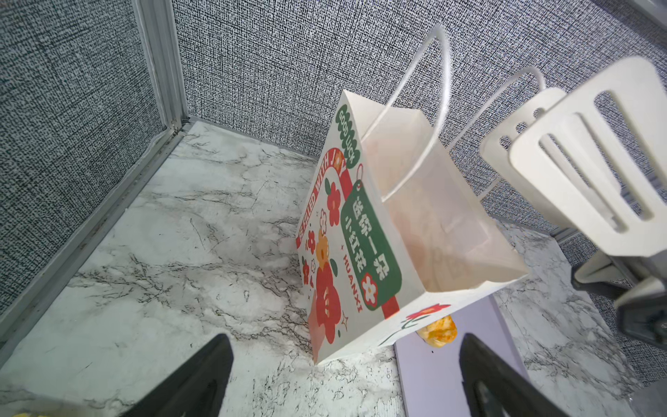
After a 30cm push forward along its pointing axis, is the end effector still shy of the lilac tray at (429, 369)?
Nope.
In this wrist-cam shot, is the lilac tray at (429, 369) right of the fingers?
Yep.
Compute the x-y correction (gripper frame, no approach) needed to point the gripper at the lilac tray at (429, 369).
Right by 14.2cm; down by 29.2cm.
